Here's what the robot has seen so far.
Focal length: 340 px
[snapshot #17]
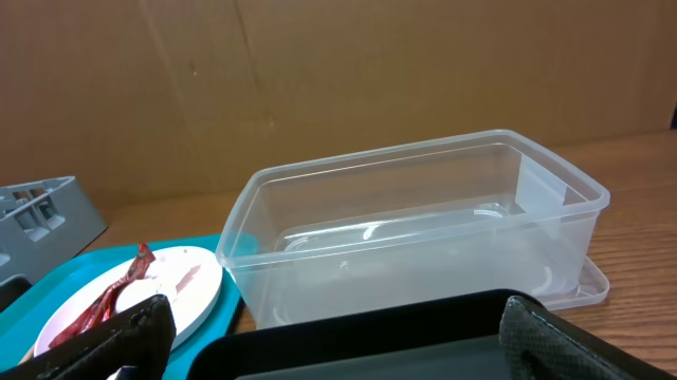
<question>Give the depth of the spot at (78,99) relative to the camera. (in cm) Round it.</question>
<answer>Roughly 60 cm.</answer>
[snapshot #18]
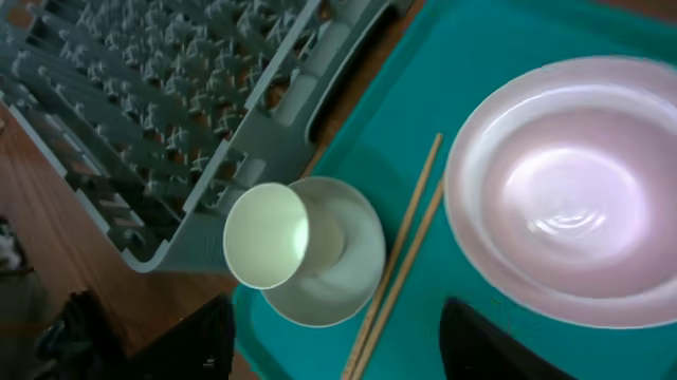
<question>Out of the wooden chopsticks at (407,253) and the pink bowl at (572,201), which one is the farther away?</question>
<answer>The wooden chopsticks.</answer>
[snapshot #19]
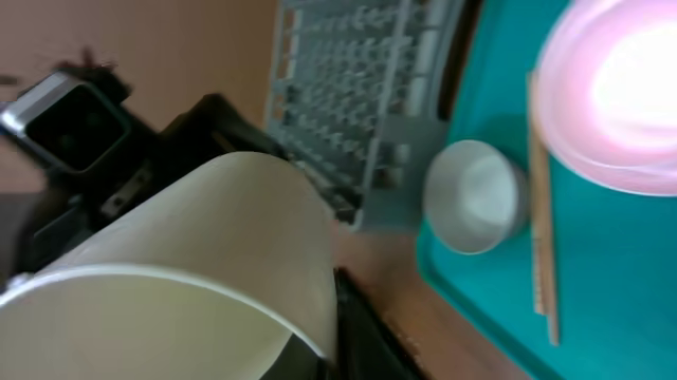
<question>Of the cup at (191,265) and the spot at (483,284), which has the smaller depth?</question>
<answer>The cup at (191,265).</answer>
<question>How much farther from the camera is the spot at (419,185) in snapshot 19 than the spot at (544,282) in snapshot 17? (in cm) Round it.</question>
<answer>17 cm.</answer>
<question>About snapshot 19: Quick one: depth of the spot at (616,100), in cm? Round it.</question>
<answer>Roughly 28 cm.</answer>
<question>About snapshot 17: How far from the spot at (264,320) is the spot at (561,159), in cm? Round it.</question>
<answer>Roughly 31 cm.</answer>
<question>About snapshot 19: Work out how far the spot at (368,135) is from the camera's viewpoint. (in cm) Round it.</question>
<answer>Roughly 60 cm.</answer>
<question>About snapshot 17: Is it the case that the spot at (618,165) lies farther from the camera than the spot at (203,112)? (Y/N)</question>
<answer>N.</answer>
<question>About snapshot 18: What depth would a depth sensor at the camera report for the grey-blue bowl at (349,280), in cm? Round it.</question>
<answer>Roughly 30 cm.</answer>
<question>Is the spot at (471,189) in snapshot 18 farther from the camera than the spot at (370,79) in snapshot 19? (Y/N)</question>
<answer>N.</answer>
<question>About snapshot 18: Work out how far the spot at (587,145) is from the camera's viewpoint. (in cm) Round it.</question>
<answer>Roughly 25 cm.</answer>
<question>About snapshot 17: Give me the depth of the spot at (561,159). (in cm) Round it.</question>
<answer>Roughly 31 cm.</answer>
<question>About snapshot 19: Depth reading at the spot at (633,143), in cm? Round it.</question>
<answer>Roughly 27 cm.</answer>
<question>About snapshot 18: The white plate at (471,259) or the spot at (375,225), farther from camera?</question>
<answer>The spot at (375,225).</answer>
